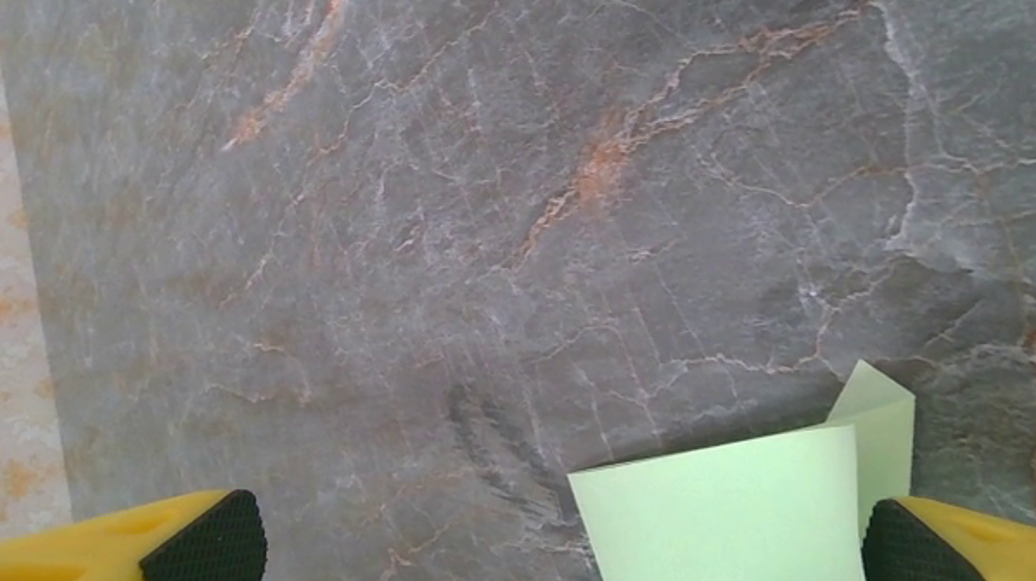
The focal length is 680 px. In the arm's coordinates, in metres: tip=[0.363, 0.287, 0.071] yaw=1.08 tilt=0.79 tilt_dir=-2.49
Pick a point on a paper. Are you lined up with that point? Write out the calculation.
Paper: pixel (729, 550)
Spot straight below the gripper: (744, 420)
Error right in the image ≈ 0.005 m (measured parallel to the ground, though from here the point appears left of the landing spot)
Error up in the image ≈ -0.020 m
Image right, in the arm's axes = (cos(yaw), sin(yaw)) = (cos(1.08), sin(1.08)) = (0.471, 0.882)
Image up, in the arm's axes = (-sin(yaw), cos(yaw)) = (-0.882, 0.471)
Move = error right × image right + error up × image up = 0.005 × (0.471, 0.882) + (-0.020) × (-0.882, 0.471) = (0.020, -0.005) m
Target = tip + move = (0.363, 0.287) + (0.020, -0.005) = (0.383, 0.282) m
Length of the move = √(0.020² + (-0.005)²) = 0.021 m
Lined up (within 0.02 m)? 0.021 ≥ 0.02, so no
